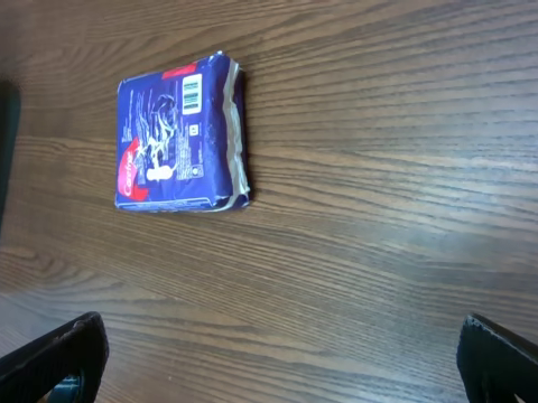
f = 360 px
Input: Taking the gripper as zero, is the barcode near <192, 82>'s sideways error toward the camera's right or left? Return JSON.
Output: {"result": "left"}
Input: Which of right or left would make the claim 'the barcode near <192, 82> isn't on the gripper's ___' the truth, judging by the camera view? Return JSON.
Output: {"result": "right"}
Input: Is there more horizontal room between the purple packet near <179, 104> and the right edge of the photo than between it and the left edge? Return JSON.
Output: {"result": "yes"}
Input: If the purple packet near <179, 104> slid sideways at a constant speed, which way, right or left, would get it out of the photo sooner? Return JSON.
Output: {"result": "left"}
